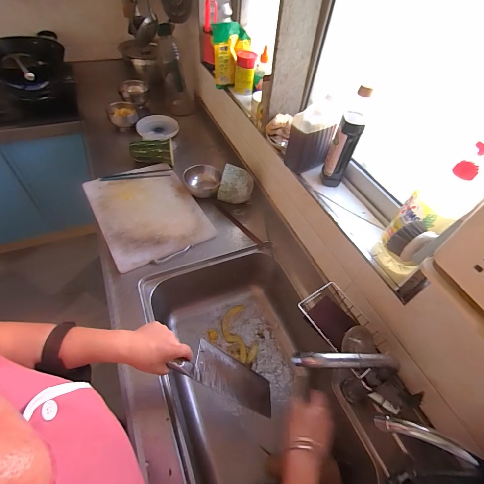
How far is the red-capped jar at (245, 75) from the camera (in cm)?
101.5
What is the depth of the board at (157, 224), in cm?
91.5
